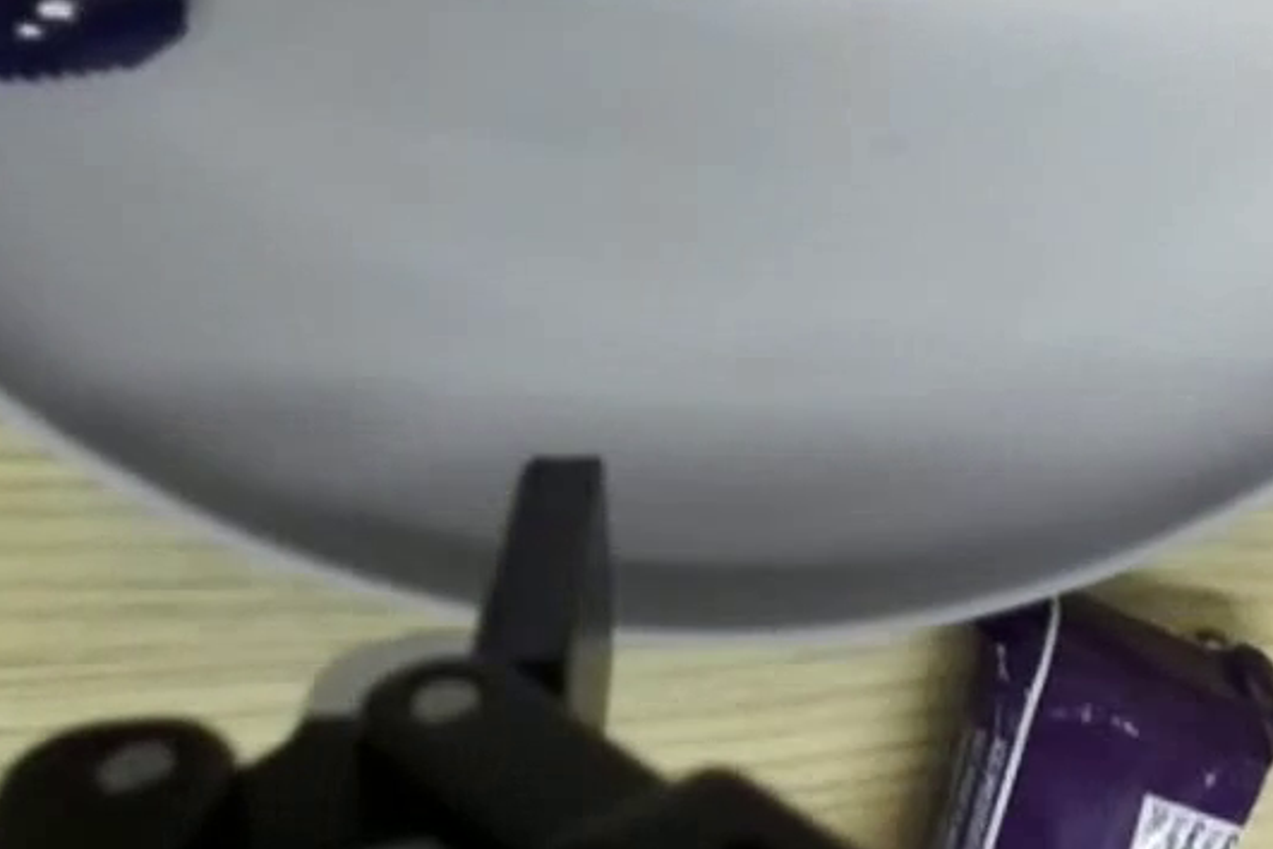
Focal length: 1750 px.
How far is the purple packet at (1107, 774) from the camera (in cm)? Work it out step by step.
Physical size ≈ 3.9 cm
Edges: (959, 748), (1254, 800)
Size in pixels = √((1254 − 959)² + (800 − 748)²) = 300 px
Distance from the camera = focal length × physical size ÷ size in pixels = 1750 × 3.9 ÷ 300 = 22.8 cm
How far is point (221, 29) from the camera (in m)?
0.195
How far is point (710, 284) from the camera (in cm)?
21.4
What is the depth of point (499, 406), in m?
0.210
